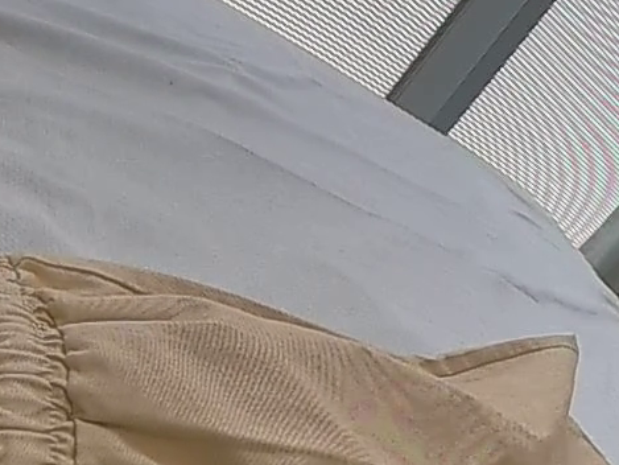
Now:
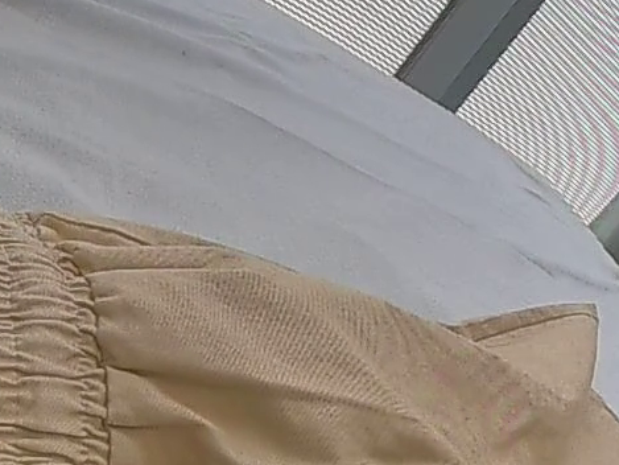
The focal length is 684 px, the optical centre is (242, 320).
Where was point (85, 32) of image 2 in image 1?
[73, 64]
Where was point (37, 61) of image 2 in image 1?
[24, 96]
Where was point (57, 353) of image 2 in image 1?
[28, 407]
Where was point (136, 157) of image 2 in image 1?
[119, 194]
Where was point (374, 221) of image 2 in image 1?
[356, 252]
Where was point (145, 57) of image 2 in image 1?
[133, 89]
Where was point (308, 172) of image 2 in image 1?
[291, 204]
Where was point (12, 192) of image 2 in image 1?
out of view
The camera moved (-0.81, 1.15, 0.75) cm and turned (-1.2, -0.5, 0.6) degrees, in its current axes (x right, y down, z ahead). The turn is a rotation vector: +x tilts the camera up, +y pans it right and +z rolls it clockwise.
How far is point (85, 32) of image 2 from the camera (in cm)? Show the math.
Same point in image 1: (73, 64)
Lens distortion: too large to triangulate
Depth by eye ≈ 44.3 cm
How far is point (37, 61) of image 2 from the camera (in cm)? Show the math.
Same point in image 1: (24, 96)
Lens distortion: too large to triangulate
Depth by eye ≈ 37.2 cm
